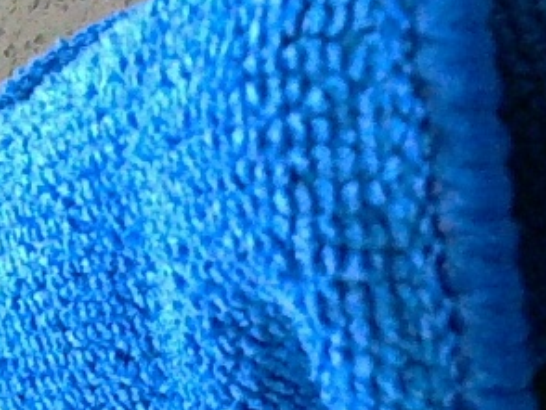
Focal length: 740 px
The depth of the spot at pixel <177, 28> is 66 millimeters.
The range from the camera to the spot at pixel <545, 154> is 62 millimeters.
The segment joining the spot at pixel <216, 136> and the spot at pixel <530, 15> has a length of 28 millimeters.
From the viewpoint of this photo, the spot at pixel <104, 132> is 72 millimeters away.
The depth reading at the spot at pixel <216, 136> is 61 millimeters.
